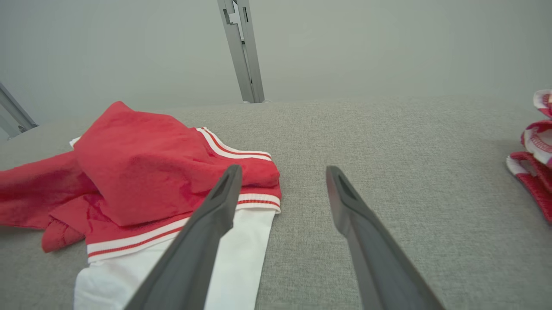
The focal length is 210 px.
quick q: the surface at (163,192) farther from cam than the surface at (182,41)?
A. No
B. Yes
A
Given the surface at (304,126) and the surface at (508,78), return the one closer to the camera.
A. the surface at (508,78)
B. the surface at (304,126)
B
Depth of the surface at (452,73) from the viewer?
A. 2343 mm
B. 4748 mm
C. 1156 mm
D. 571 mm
D
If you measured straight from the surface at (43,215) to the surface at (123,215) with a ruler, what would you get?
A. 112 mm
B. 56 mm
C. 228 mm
A
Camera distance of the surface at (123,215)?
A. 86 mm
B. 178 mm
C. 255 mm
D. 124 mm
B
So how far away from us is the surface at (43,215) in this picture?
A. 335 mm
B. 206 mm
B
